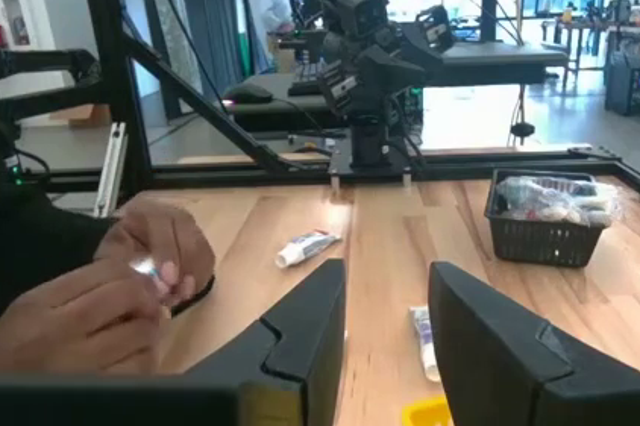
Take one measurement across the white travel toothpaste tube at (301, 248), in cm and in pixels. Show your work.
Actual size ≈ 7.1 cm
Edge pixels: (275, 261), (331, 234)
Size in pixels = √((331 − 275)² + (261 − 234)²) = 62 px
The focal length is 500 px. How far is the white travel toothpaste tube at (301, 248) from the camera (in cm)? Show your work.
Depth = focal length × actual size ÷ size in pixels = 500 × 7.1 ÷ 62 = 57.3 cm
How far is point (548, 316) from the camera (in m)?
0.41
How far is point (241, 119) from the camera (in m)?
1.06
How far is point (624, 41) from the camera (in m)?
4.11
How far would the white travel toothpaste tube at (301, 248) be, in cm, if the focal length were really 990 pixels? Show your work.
Depth = focal length × actual size ÷ size in pixels = 990 × 7.1 ÷ 62 = 113.4 cm
